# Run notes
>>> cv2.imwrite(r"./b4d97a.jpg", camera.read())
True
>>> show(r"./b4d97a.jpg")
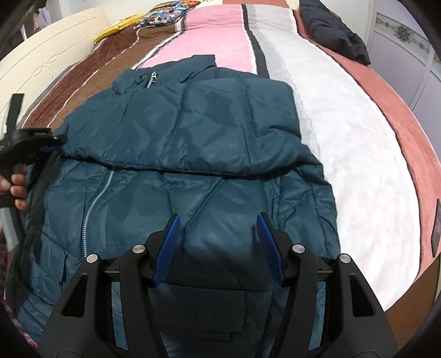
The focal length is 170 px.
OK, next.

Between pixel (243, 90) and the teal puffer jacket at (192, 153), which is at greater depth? pixel (243, 90)
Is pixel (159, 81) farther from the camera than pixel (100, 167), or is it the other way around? pixel (159, 81)
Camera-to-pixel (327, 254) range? 11.1 cm
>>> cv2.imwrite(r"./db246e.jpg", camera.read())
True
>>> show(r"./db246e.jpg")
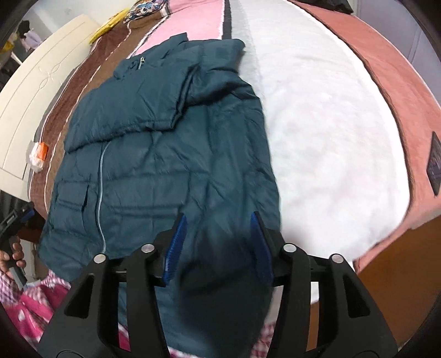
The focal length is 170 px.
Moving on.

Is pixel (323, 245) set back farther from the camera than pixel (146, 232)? no
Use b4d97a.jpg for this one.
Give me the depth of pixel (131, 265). 6.0 cm
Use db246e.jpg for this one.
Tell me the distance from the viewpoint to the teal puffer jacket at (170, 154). 19.8 cm
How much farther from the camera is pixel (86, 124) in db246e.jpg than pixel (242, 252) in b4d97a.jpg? 13.0 cm
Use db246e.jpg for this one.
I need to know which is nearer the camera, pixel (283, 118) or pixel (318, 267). pixel (318, 267)
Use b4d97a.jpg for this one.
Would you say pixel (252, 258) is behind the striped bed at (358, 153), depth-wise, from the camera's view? no
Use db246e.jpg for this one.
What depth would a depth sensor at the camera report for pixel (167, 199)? 17.9 cm
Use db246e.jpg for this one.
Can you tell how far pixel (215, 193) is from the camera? 17.2 cm
